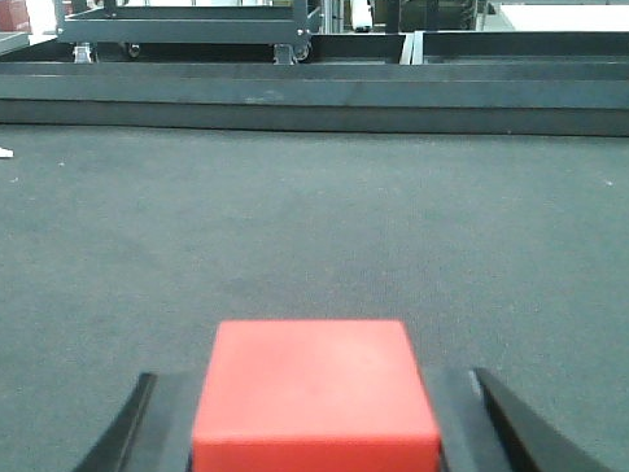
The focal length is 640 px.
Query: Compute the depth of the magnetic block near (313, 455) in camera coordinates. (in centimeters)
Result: 8 centimeters or so.
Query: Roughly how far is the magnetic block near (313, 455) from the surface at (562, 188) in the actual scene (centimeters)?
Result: About 74 centimeters.
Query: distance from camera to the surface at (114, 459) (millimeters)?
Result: I'd say 87 millimeters.
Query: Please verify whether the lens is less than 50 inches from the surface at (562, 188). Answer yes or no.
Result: yes
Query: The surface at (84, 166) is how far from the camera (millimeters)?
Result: About 872 millimeters from the camera.
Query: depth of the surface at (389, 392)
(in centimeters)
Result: Close to 10 centimeters.
